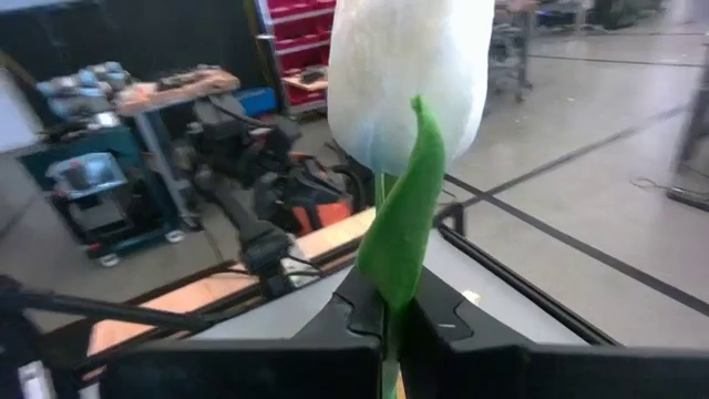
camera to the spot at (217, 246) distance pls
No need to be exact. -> approx. 2.4 metres
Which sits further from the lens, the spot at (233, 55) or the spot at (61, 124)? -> the spot at (233, 55)
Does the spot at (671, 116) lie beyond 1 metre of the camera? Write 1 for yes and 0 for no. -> 1
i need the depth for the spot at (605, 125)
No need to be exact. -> approx. 3.0 metres
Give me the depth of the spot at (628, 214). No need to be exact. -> approx. 2.0 metres
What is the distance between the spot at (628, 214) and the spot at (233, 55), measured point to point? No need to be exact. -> approx. 4.0 metres
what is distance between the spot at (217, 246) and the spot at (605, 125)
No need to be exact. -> approx. 3.3 metres
